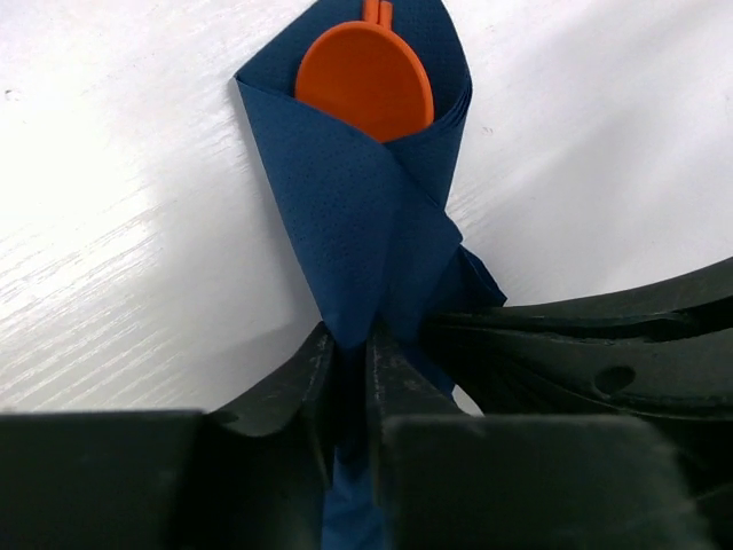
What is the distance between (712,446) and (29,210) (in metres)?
0.157

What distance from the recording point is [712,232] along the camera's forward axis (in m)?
0.215

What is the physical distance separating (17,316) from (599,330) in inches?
5.87

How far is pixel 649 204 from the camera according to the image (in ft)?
0.641

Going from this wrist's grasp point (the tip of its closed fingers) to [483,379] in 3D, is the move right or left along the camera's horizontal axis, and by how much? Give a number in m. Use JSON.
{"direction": "right", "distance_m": 0.040}

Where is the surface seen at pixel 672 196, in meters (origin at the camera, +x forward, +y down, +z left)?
(0.200, -0.038, -0.137)

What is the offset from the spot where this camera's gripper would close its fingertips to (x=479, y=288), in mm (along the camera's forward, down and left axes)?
(7, -14, -44)

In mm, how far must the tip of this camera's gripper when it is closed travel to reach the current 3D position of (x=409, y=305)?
21

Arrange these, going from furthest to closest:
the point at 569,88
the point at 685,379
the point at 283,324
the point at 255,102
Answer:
1. the point at 569,88
2. the point at 283,324
3. the point at 255,102
4. the point at 685,379

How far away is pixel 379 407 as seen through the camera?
77mm

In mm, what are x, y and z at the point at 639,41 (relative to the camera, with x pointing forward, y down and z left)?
(175, -95, -107)

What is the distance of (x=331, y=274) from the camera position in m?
0.120

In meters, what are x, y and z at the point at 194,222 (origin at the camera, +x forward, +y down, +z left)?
(0.128, -0.017, 0.050)

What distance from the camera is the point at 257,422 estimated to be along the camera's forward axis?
70 millimetres

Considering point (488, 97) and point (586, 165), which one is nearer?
point (488, 97)

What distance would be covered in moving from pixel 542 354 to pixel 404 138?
6.6cm

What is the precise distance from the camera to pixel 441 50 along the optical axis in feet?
0.431

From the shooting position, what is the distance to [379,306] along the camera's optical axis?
0.134m

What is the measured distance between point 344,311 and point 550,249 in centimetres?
10.0

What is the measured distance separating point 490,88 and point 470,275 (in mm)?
65

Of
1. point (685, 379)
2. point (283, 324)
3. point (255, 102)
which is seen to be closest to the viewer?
point (685, 379)

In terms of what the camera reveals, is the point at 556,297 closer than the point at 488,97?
No

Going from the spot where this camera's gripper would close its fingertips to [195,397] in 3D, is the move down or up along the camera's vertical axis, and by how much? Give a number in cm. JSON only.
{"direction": "down", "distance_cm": 2.0}

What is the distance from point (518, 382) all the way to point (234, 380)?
0.086 metres

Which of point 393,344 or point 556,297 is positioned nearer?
point 393,344

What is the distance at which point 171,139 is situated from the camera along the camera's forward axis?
0.121m

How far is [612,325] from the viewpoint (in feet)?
0.350
